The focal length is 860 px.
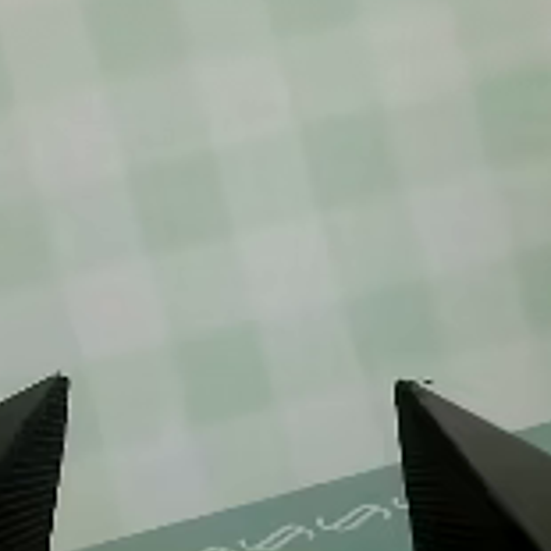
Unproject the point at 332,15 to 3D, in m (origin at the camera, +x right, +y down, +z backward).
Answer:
(0.025, -0.115, -0.378)

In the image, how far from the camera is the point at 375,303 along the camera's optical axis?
1.236 ft

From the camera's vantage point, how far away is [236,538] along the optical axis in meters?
0.370

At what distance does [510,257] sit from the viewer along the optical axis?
382mm

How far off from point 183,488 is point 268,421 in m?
0.047

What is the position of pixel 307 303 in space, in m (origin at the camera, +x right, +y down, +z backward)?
(0.014, 0.012, -0.374)

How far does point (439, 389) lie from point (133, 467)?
0.137m

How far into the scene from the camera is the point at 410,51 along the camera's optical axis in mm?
380

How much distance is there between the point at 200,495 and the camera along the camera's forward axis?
14.52 inches

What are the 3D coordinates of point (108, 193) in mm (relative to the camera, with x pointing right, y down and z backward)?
(-72, -35, -368)

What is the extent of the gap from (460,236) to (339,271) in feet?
0.184

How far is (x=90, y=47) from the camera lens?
1.211 feet

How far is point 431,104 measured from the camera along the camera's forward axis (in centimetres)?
38.1

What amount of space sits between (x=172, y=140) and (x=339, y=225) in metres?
0.082

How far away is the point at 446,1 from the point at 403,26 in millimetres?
22

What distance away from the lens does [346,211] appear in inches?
14.82

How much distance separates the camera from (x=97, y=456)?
36.6cm

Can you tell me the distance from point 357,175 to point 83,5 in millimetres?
141
